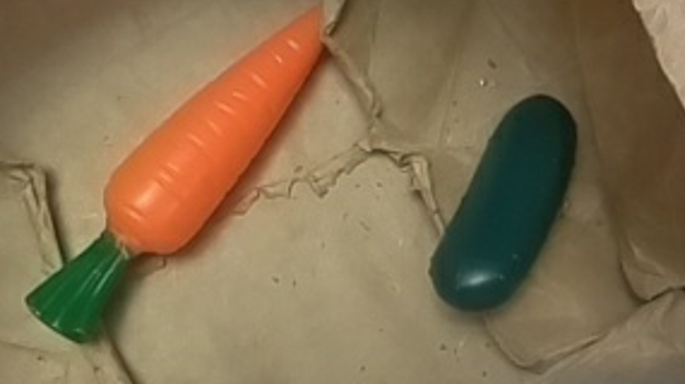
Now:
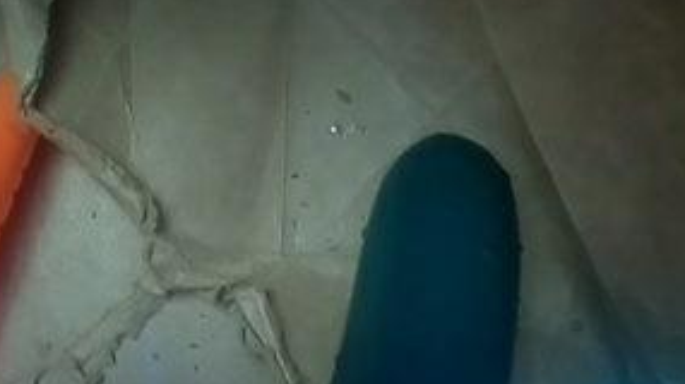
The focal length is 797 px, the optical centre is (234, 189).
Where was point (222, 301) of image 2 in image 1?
[402, 162]
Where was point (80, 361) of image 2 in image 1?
[316, 179]
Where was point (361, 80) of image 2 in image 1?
[504, 57]
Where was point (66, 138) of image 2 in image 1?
[343, 55]
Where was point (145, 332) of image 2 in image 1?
[354, 171]
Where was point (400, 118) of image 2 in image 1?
[521, 83]
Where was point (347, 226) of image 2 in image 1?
[478, 138]
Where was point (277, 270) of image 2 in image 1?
[434, 153]
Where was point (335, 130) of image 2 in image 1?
[482, 82]
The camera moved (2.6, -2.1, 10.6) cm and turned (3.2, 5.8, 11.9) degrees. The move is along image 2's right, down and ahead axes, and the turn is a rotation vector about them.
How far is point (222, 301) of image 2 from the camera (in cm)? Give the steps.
Same point in image 1: (402, 162)
Lens distortion: small
Corrected for the turn = (402, 162) rotated by (-3.2, -5.8, -11.9) degrees = (315, 181)
Shift in y = 181 − 301 = -120 px
Pixels from centre = 181 − 189 = -8 px
Depth = (focal length × move down − pixels from centre × move ahead) / shift = (797 × (-2.1) − (-8) × 10.6) / (-120) = (-1673.7 − (-84.8)) / (-120) = -1588.9 / (-120) = 13.2 cm
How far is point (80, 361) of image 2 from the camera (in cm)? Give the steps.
Same point in image 1: (316, 179)
Lens distortion: small
Corrected for the turn = (316, 179) rotated by (-3.2, -5.8, -11.9) degrees = (236, 215)
Shift in x = 236 − 80 = 156 px
Pixels from centre = 236 − 234 = 2 px
Depth = (focal length × move right − pixels from centre × move ahead) / shift = (797 × 2.6 − 2 × 10.6) / 156 = (2072.2 − 21.2) / 156 = 2051 / 156 = 13.1 cm
